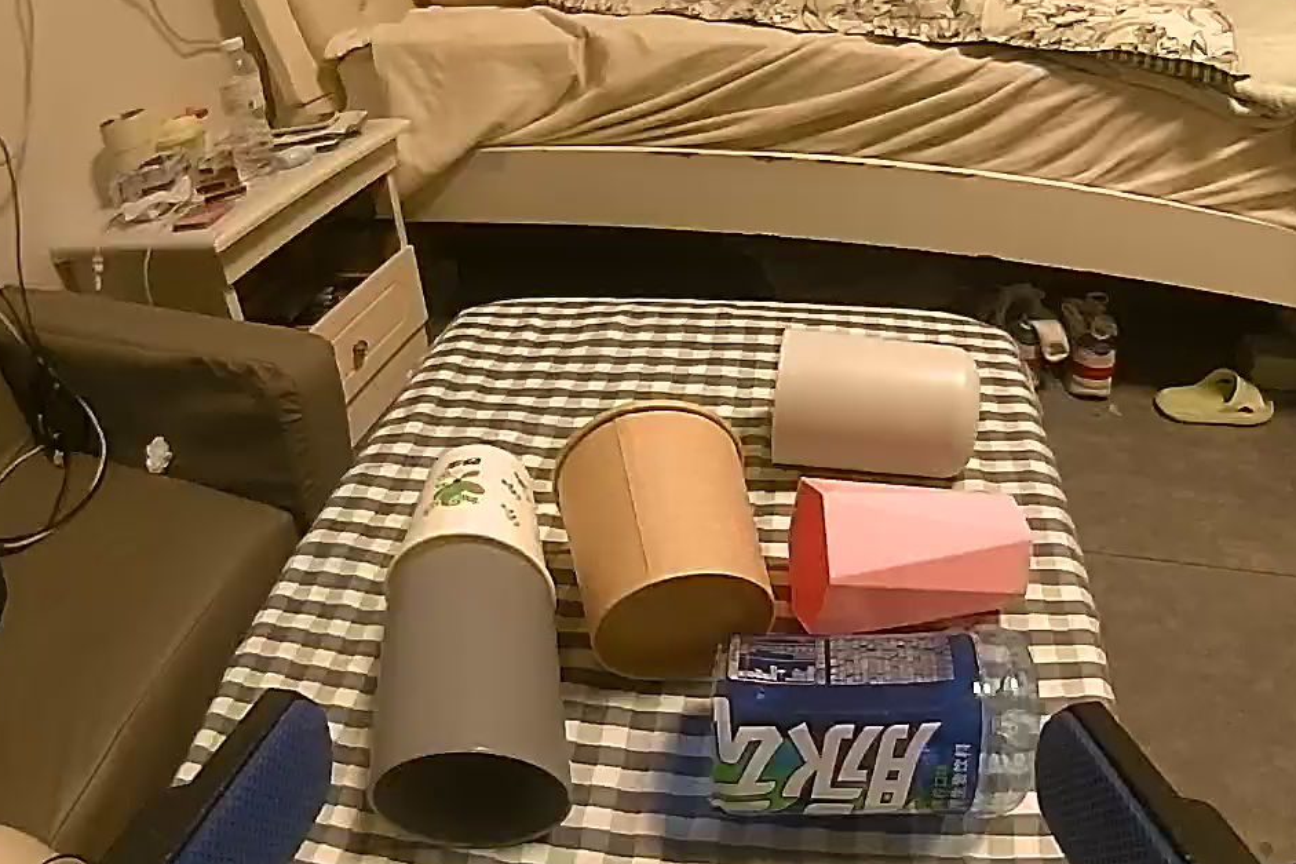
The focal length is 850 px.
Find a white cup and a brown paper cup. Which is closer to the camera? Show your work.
White cup: at (873, 405), depth ≈ 40.9 cm
Brown paper cup: at (661, 535), depth ≈ 31.4 cm
Compare the depths: 31.4 < 40.9
Closer: brown paper cup
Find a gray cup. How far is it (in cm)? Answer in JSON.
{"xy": [467, 674], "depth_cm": 27.3}
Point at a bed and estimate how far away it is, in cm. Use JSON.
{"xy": [825, 80], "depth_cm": 116.9}
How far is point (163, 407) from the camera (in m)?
0.775
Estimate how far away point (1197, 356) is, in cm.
141.5
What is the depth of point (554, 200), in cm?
136.2
